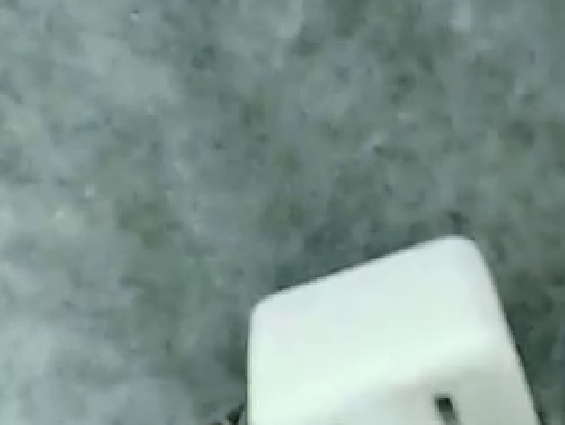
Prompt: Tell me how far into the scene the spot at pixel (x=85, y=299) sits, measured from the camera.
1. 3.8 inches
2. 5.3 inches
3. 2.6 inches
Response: 1

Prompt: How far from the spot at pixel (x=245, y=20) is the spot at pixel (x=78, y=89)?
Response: 0.7 inches.

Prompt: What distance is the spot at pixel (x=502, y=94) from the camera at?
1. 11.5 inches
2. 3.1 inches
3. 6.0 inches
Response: 2

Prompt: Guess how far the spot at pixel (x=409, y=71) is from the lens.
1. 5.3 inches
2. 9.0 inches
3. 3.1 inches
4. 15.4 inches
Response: 3

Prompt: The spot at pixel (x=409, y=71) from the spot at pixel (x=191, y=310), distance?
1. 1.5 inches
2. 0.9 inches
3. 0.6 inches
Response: 1

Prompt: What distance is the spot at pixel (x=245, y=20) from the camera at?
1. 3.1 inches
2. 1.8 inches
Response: 1

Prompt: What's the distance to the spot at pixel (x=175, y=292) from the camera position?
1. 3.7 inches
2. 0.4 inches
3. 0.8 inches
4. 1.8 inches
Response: 1

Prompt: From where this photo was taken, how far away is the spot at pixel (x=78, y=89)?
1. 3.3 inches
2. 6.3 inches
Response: 1

